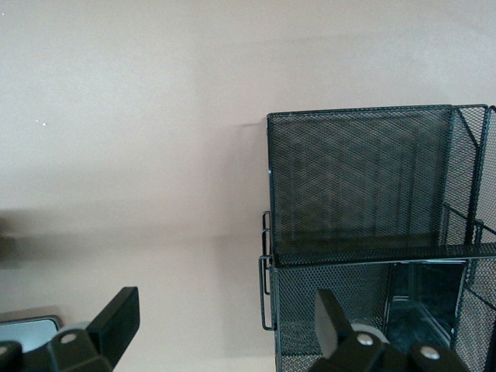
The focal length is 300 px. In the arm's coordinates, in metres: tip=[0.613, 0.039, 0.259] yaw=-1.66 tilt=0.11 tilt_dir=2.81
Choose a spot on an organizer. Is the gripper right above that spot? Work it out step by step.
Organizer: at (381, 217)
Spot straight below the gripper: (245, 188)
Error right in the image ≈ 0.194 m
Error up in the image ≈ -0.042 m
Image right, in the arm's axes = (cos(yaw), sin(yaw)) = (cos(-1.66), sin(-1.66)) = (-0.089, -0.996)
Image up, in the arm's axes = (-sin(yaw), cos(yaw)) = (0.996, -0.089)
Move = error right × image right + error up × image up = 0.194 × (-0.089, -0.996) + (-0.042) × (0.996, -0.089) = (-0.059, -0.189) m
New position = tip + move = (0.613, 0.039) + (-0.059, -0.189) = (0.554, -0.150) m
Distance to move = √((-0.059)² + (-0.189)²) = 0.198 m
Lined up (within 0.02 m)? 0.198 ≥ 0.02, so no
